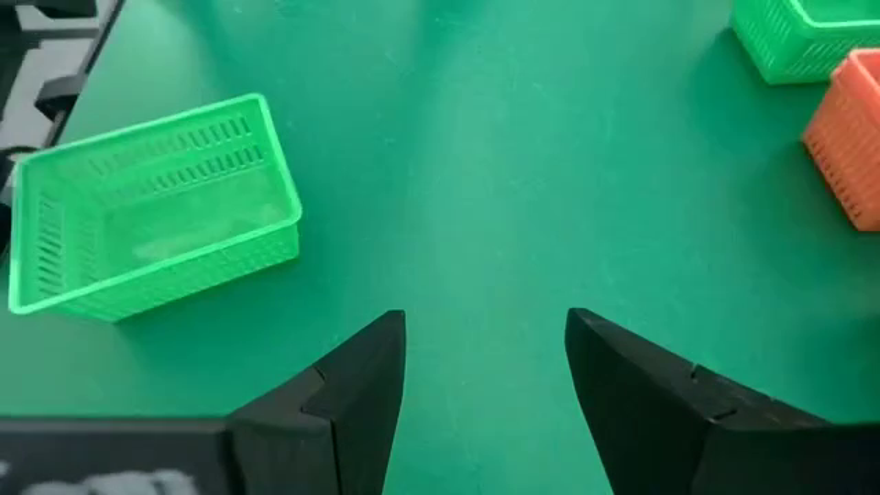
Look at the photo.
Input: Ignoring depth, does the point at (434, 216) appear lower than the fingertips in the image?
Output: No.
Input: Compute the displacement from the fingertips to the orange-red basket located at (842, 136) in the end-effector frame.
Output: 10.3 inches to the right, 0.9 inches up, 8.4 inches forward.
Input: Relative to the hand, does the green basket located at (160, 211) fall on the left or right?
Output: Left.
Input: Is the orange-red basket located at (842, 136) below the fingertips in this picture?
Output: No.
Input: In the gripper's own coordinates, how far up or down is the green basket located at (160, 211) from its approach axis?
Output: 1.2 inches down.
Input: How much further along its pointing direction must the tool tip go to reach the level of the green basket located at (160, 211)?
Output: About 8.3 inches.
